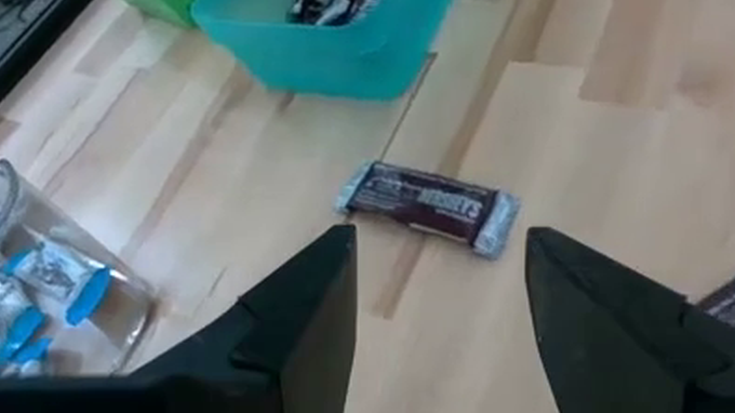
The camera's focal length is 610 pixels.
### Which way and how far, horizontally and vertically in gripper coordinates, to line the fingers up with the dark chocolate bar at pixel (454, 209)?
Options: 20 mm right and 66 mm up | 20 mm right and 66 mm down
20 mm right and 66 mm down

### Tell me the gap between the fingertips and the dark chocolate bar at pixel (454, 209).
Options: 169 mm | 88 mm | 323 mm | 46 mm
169 mm

